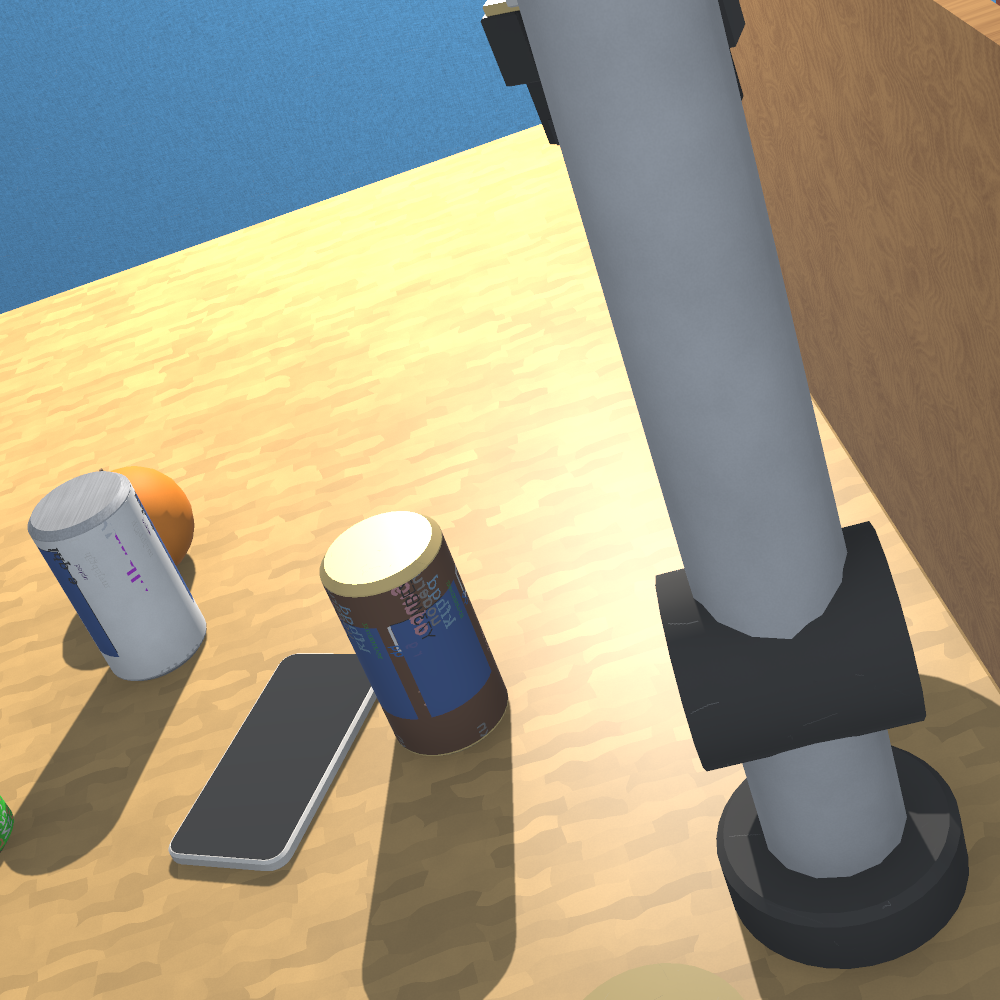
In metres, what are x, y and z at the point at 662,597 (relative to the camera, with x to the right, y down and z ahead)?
(0.062, 0.037, 0.573)

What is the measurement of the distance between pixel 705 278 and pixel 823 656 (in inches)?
5.98

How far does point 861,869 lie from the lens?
617 mm

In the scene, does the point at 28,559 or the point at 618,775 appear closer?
the point at 618,775

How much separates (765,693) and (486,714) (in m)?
0.269

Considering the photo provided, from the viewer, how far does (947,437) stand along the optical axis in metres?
1.060

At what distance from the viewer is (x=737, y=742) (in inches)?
22.18

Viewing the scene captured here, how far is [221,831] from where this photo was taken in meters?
0.796

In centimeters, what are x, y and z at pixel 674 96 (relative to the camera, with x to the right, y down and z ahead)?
(5.3, -12.3, 45.9)

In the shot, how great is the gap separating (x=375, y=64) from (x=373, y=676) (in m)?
2.858

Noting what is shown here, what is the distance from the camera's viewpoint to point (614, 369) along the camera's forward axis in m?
1.075

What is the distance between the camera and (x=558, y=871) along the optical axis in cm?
71.4

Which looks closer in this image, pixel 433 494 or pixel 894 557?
pixel 894 557

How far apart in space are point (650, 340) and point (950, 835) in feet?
0.864

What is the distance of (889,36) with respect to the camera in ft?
2.888

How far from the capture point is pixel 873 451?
133.9cm

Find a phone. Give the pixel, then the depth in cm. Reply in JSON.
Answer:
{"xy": [277, 766], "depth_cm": 82.5}

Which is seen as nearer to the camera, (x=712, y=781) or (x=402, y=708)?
(x=712, y=781)
